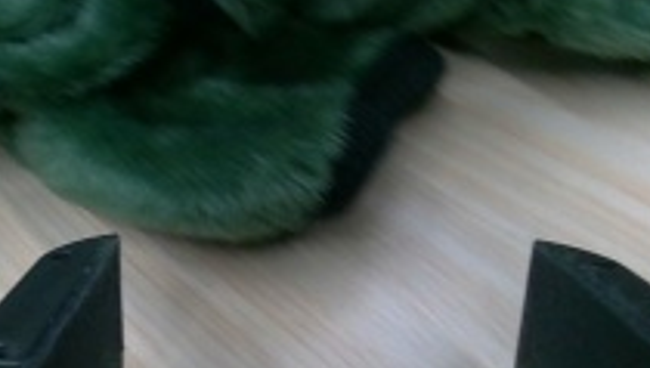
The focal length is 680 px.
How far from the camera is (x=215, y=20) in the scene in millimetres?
135

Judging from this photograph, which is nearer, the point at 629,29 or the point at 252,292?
the point at 252,292

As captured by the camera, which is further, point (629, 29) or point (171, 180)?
point (629, 29)

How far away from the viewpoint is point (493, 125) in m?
0.150

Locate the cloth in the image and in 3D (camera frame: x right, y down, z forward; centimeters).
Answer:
(298,1), at (-0.6, -3.7, 14.0)

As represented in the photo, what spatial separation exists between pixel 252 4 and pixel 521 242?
0.069 metres

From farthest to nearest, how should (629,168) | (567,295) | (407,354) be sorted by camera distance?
1. (629,168)
2. (407,354)
3. (567,295)

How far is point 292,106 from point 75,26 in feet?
0.145

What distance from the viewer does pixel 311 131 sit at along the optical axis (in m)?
0.130

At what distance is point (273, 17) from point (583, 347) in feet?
0.282

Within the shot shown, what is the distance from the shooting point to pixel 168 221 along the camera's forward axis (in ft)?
0.406

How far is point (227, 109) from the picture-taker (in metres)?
0.136

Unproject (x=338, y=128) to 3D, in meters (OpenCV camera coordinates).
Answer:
(0.002, -0.010, 0.131)

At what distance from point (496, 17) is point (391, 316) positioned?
0.074 metres

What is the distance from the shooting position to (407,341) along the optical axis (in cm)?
12.2

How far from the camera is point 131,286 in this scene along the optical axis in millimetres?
126

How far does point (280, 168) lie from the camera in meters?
0.125

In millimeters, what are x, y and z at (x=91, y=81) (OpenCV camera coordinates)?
(-46, -20, 129)
